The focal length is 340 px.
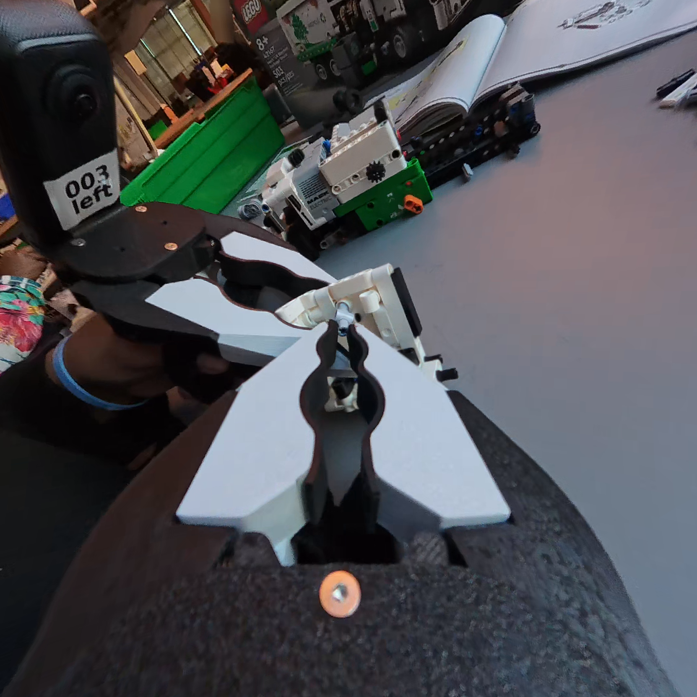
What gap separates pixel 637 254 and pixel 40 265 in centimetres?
122.5

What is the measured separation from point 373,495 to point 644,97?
11.35 inches

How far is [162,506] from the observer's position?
0.06 metres

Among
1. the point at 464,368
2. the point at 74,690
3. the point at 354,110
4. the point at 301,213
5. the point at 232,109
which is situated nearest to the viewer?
the point at 74,690

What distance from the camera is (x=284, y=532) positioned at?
70 mm

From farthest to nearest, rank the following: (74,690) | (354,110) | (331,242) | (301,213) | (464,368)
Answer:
1. (354,110)
2. (331,242)
3. (301,213)
4. (464,368)
5. (74,690)

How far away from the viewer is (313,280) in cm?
17.8

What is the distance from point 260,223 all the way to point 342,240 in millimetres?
203

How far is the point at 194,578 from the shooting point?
50 mm

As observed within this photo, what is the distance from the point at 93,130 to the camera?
0.15 metres

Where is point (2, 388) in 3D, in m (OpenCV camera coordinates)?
(-0.225, 0.027, 0.218)

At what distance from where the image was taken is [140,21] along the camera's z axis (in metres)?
5.08

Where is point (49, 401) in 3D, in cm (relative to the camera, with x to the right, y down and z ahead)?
(-19.6, 3.5, 21.9)

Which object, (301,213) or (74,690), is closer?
(74,690)

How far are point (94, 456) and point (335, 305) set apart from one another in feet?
0.63

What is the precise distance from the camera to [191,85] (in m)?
4.84

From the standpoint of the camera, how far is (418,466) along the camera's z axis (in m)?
0.07

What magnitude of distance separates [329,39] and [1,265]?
3.651ft

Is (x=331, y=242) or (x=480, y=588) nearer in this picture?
(x=480, y=588)

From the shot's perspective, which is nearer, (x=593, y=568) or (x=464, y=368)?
(x=593, y=568)

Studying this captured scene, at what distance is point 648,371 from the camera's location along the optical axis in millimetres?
122

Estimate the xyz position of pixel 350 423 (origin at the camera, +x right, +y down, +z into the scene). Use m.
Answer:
(0.001, 0.040, 0.176)

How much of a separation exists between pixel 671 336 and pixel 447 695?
145 mm
